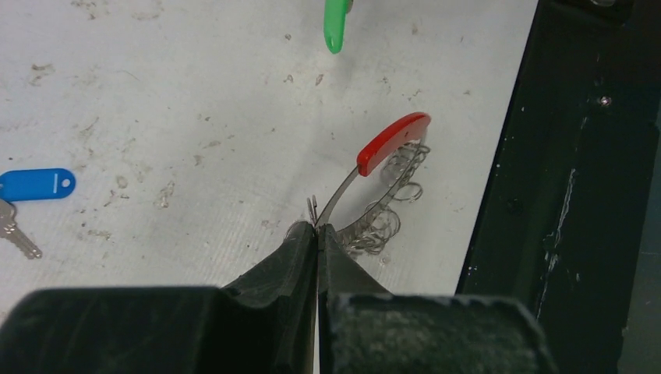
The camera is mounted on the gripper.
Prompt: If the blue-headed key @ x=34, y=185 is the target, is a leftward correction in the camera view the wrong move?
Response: No

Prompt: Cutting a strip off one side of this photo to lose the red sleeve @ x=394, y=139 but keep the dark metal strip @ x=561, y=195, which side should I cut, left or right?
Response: Left

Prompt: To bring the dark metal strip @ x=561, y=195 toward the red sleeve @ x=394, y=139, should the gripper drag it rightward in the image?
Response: No

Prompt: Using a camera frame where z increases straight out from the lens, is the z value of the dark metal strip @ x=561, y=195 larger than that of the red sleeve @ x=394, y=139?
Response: Yes

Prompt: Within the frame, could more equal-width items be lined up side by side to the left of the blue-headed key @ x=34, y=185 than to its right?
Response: No

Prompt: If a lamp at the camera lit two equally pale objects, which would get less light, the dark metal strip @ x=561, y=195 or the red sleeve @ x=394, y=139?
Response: The dark metal strip

